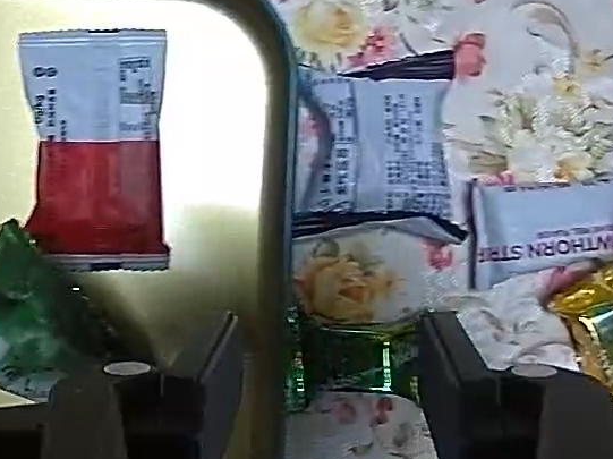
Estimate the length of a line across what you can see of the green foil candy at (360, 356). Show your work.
True span ≈ 2.2 cm
Edge pixels: (360, 324), (360, 393)
Span in pixels = 393 − 324 = 69 px
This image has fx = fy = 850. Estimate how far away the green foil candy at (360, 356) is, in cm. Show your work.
Distance = focal length × true span / span in pixels = 850 × 2.2 / 69 = 27.1 cm
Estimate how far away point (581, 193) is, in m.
0.263
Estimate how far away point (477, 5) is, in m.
0.276
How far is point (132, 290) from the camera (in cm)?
25.5
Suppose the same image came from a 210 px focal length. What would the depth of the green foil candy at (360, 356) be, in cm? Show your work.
Distance = focal length × true span / span in pixels = 210 × 2.2 / 69 = 6.7 cm
